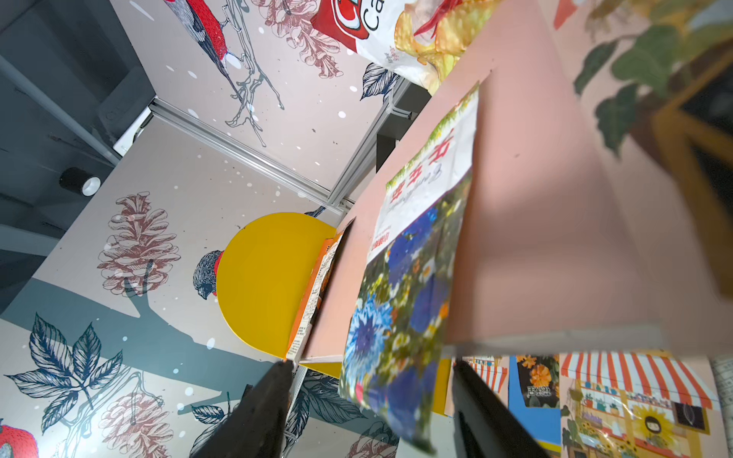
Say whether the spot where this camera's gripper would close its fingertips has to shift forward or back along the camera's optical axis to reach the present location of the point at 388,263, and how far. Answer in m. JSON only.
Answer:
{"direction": "forward", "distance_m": 0.041}

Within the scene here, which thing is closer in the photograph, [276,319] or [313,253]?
[276,319]

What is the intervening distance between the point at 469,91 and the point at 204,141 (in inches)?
31.32

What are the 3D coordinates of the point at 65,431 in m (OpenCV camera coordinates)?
(-0.625, 0.395, 0.531)

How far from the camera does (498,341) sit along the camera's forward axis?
67 mm

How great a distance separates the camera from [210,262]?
68.6 centimetres

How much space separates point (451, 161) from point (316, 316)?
0.224m

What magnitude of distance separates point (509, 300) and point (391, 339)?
0.048m

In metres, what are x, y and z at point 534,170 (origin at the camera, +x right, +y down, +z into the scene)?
(0.051, -0.016, 0.078)

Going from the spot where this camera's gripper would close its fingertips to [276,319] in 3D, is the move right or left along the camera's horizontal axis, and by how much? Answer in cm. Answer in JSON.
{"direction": "left", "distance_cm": 12.6}

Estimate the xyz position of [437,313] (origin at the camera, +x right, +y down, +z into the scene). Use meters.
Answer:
(0.023, 0.026, 0.083)

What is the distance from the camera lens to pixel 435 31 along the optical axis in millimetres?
205

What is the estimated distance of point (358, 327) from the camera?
136 millimetres

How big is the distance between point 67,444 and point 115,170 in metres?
0.563

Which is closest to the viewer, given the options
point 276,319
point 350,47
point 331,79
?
point 350,47

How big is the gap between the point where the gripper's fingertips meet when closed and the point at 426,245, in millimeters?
52

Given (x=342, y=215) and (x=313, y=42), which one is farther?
(x=342, y=215)

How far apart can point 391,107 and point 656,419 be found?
403 millimetres

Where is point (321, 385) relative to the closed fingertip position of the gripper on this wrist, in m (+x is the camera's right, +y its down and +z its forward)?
(-0.130, 0.363, 0.622)

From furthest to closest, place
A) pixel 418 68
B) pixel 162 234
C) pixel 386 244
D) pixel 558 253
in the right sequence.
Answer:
pixel 162 234 → pixel 418 68 → pixel 386 244 → pixel 558 253

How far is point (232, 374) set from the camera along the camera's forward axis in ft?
2.147

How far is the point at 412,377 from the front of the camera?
8.0 cm

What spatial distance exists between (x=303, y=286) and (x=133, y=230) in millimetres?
556

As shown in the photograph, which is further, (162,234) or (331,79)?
(162,234)

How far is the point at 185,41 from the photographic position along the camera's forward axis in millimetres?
492

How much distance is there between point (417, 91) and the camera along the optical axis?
343mm

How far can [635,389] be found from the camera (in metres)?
0.222
